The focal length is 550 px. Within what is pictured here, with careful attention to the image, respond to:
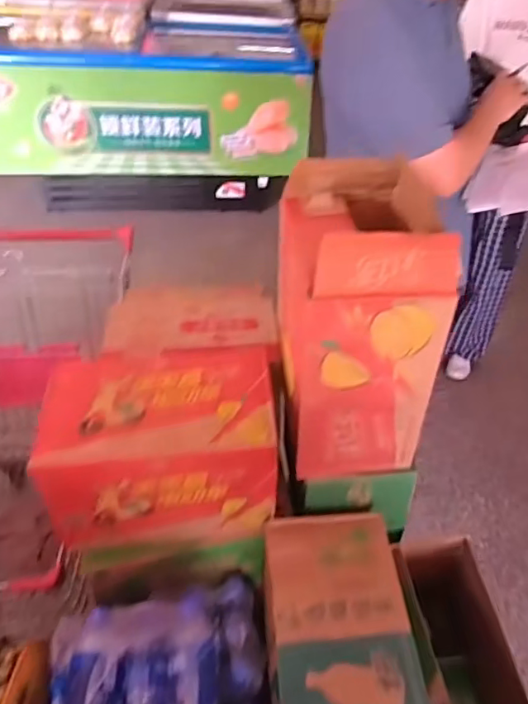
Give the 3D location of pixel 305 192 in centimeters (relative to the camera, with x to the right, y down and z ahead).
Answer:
(6.6, -25.3, 87.3)

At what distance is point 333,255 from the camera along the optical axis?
63.0 cm

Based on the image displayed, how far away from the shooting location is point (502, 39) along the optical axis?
1631mm

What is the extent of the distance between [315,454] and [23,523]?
72.0cm

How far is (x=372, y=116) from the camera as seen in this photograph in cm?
101.6

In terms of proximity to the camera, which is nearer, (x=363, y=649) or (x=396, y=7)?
(x=363, y=649)

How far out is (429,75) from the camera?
990 millimetres

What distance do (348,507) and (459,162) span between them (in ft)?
2.427

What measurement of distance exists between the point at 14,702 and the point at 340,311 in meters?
0.656

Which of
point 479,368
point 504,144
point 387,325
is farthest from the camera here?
point 479,368

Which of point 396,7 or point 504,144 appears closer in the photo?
point 396,7

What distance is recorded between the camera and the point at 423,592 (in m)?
1.077

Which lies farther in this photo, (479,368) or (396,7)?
(479,368)

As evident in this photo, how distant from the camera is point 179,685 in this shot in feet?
2.358

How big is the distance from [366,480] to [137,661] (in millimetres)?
423

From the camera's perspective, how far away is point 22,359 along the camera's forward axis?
138.6 centimetres

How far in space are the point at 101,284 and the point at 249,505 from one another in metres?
0.753

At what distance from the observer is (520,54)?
1.630 m

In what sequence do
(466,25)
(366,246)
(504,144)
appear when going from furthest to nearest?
(466,25)
(504,144)
(366,246)

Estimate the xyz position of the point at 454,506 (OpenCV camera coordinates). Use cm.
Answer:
(66.3, 53.8, 187.0)

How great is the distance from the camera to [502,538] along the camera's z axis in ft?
6.107

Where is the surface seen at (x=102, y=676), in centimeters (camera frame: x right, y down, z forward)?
(-20.5, 41.6, 71.7)

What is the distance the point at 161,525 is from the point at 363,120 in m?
0.838
